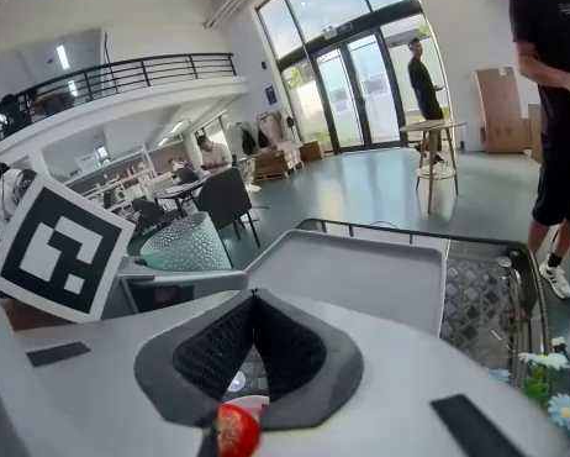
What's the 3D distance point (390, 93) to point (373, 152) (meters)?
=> ~1.229 meters
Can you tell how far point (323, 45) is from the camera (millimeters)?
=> ~2879 millimeters
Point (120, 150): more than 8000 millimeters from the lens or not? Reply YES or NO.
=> NO
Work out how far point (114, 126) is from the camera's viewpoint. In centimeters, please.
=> ~265.0 centimeters
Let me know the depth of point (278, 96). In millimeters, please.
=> ~3892 millimeters
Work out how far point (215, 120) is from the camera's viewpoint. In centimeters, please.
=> ~543.6 centimeters
